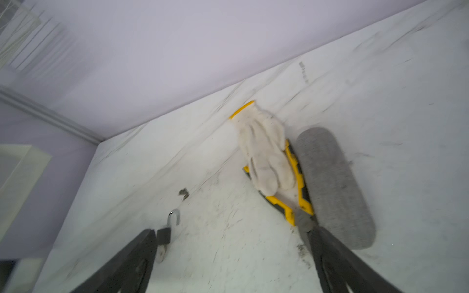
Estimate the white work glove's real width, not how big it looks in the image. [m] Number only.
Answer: 0.085
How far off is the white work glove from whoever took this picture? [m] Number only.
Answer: 0.329
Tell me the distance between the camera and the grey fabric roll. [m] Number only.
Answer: 0.198
